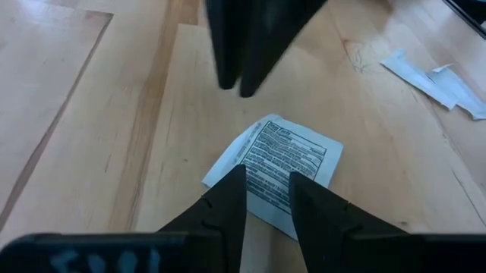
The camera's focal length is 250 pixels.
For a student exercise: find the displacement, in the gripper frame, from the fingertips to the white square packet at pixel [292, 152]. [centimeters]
1.3 cm right, 0.7 cm up and 1.6 cm forward
